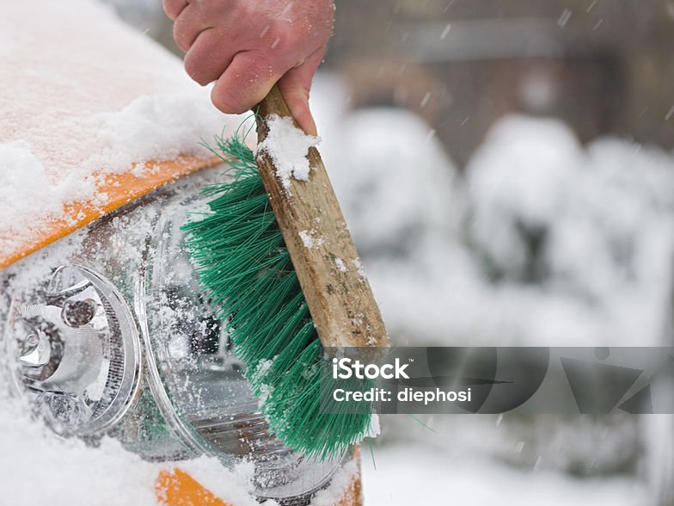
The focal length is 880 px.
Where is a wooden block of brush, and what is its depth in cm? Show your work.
Position in the image: (328, 249)
Edge pixels: (263, 101), (359, 346)
Span in pixels = √((359 - 263)² + (346 - 101)²) = 263 px
Real span ≈ 14.1 cm
Distance = focal length × real span / span in pixels = 880 × 14.1 / 263 = 47.2 cm
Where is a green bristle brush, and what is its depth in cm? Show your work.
Position in the image: (285, 287)
Edge pixels: (260, 105), (326, 457)
Span in pixels = √((326 - 260)² + (457 - 105)²) = 358 px
Real span ≈ 19.7 cm
Distance = focal length × real span / span in pixels = 880 × 19.7 / 358 = 48.4 cm
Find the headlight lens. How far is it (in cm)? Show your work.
Position in the image: (170, 360)
Edge pixels: (46, 249), (292, 503)
Span in pixels = √((292 - 46)² + (503 - 249)²) = 354 px
Real span ≈ 18.3 cm
Distance = focal length × real span / span in pixels = 880 × 18.3 / 354 = 45.5 cm
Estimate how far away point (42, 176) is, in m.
0.45
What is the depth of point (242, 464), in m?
0.47
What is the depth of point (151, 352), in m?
0.46
